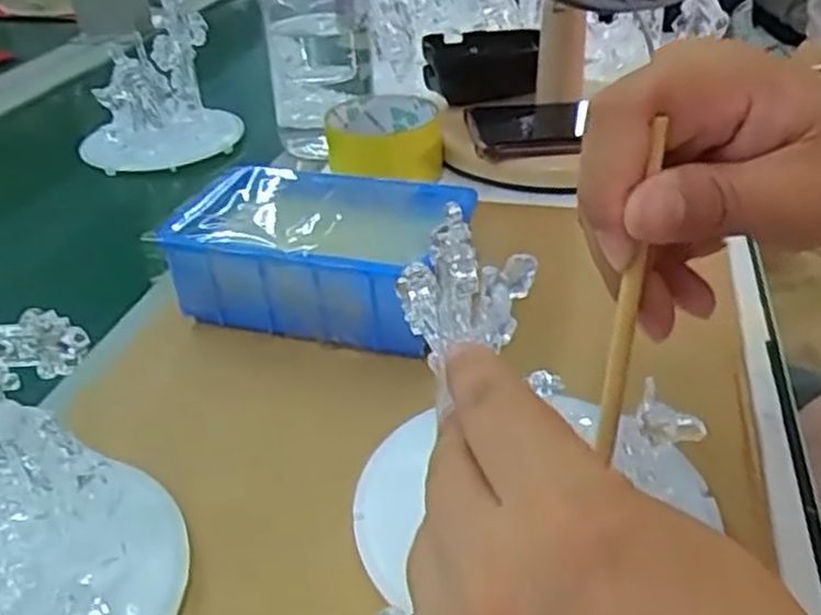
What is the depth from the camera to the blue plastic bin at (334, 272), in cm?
41.8
